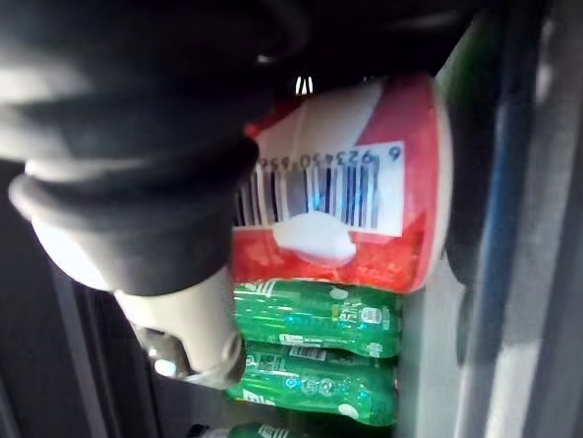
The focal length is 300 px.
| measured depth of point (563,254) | 2.8 inches |
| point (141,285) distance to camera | 2.4 inches |
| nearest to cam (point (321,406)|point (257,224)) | point (257,224) |
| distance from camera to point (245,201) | 3.3 inches |
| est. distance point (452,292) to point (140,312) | 4.3 inches |
